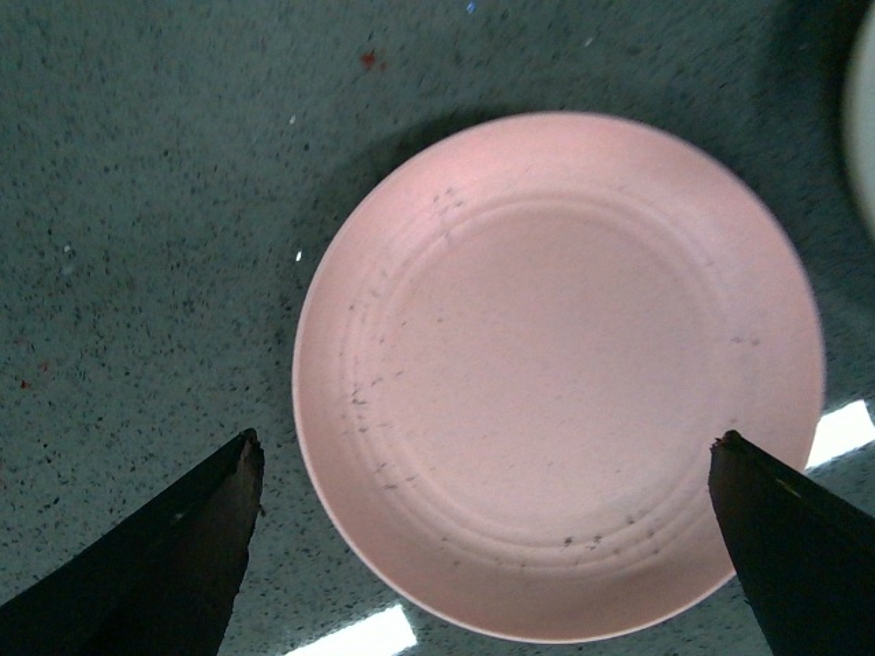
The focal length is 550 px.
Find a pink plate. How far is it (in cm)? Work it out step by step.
Pixel: (561, 299)
Edge pixels: (408, 596), (700, 152)
Size in pixels = √((700 - 408)² + (596 - 152)²) = 531 px
Physical size ≈ 22.5 cm
Depth = focal length × physical size / size in pixels = 550 × 22.5 / 531 = 23.3 cm
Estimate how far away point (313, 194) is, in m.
0.256
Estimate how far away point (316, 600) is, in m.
0.258
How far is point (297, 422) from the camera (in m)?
0.226
